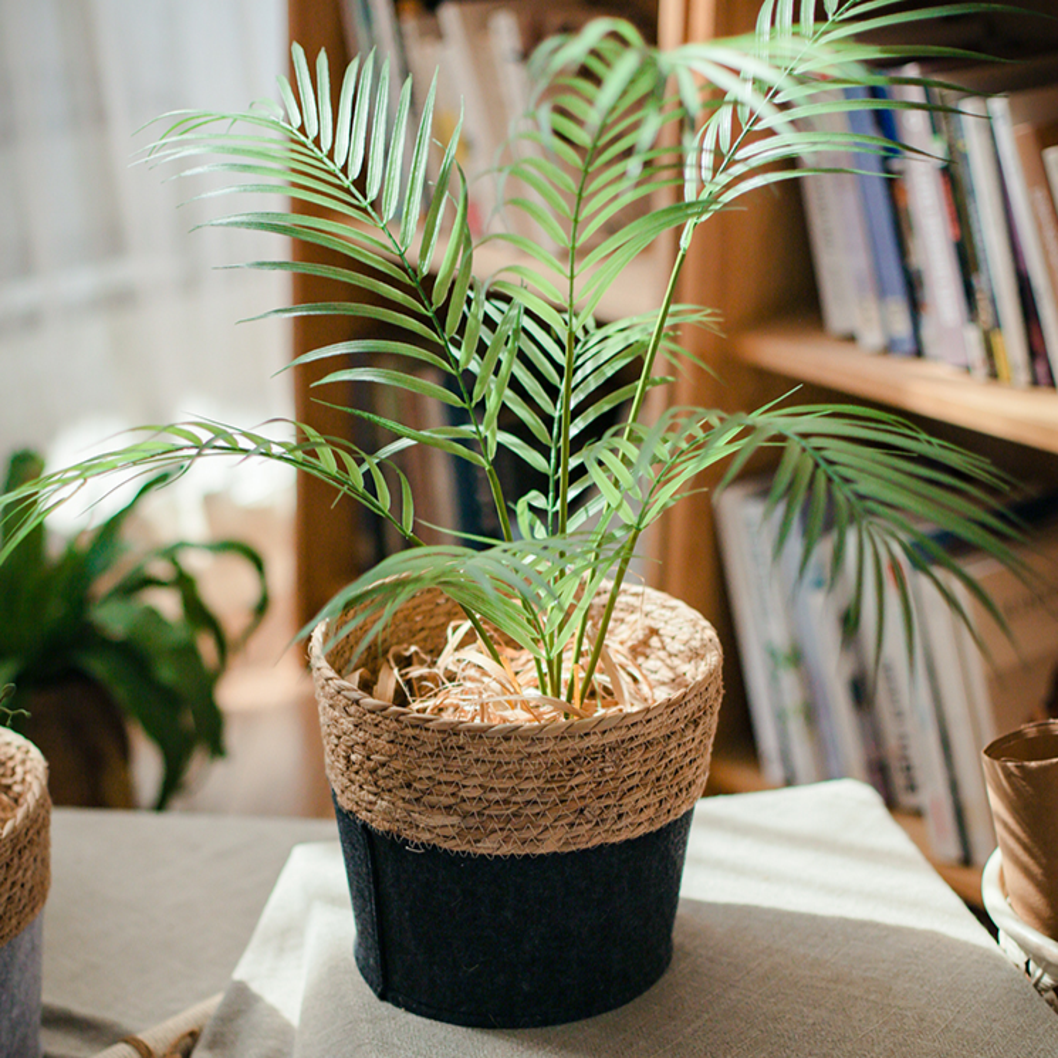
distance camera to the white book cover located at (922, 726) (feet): 4.4
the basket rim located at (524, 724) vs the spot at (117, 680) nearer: basket rim located at (524, 724)
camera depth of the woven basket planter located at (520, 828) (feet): 2.8
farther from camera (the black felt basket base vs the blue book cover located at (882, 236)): blue book cover
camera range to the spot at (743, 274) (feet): 4.4
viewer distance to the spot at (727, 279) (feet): 4.3
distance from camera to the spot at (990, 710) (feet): 4.2
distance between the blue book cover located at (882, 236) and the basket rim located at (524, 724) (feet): 1.9
